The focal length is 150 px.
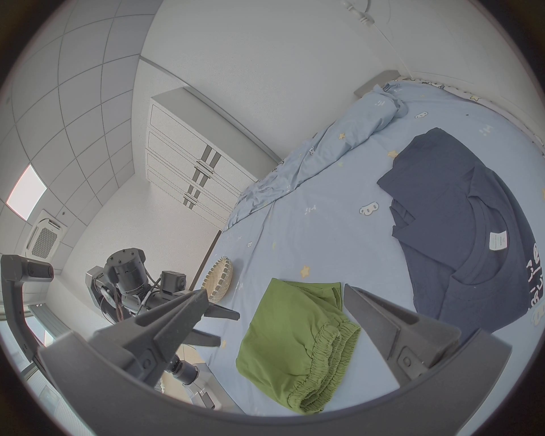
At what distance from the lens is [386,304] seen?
0.055m

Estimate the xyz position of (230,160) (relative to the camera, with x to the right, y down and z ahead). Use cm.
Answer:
(-42.9, -59.8, 142.9)

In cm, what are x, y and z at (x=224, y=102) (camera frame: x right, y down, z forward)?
(-53.9, -134.5, 138.3)

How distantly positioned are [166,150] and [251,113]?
44.74 inches

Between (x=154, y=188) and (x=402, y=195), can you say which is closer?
(x=402, y=195)

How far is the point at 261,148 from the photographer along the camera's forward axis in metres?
1.755

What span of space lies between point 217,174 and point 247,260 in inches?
50.50

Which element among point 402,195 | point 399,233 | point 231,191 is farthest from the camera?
point 231,191

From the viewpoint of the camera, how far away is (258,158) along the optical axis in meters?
1.669

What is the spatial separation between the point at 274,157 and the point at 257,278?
1.640 metres

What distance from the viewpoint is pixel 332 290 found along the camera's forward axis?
265mm

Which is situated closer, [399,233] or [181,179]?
[399,233]

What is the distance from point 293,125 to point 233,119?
72.9 centimetres

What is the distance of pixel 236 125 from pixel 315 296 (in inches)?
75.01

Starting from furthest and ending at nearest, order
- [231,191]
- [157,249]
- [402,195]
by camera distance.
1. [157,249]
2. [231,191]
3. [402,195]

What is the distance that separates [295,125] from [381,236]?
1570 millimetres

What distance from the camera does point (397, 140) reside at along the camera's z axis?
0.349 metres

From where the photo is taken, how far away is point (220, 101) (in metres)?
1.379

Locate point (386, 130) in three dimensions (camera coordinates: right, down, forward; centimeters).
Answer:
(43.3, -32.9, 41.4)

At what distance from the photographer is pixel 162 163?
1689mm

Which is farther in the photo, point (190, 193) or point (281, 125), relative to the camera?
point (190, 193)

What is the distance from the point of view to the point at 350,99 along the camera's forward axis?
41.17 inches

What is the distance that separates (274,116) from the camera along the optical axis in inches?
55.91
